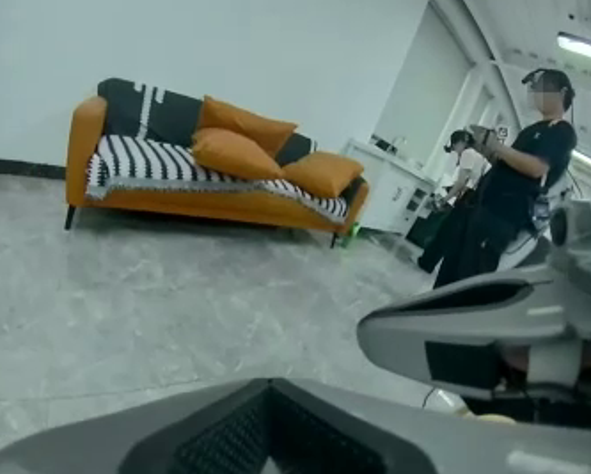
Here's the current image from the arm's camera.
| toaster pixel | No toaster in view. |
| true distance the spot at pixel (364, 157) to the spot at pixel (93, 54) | 205.1 centimetres. |
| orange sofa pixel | (210, 164) |
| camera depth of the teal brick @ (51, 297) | Teal brick not found. |
